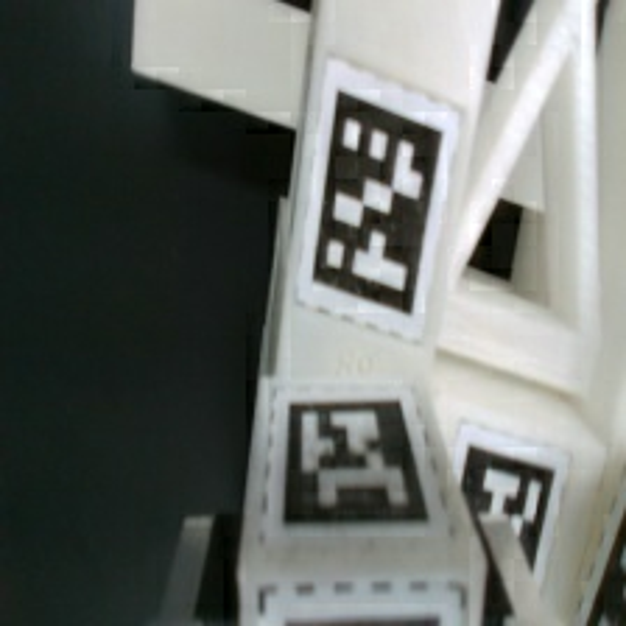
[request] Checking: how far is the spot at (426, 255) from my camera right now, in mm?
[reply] It's about 96 mm away.
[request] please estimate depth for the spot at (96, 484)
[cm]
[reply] It's 19.1 cm away.
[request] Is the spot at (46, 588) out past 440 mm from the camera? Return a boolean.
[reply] false
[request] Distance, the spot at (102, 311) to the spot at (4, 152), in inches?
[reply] Looks like 1.9 in.
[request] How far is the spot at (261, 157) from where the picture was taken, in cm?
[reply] About 17.3 cm.
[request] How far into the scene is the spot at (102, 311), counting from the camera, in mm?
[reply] 179 mm, roughly.
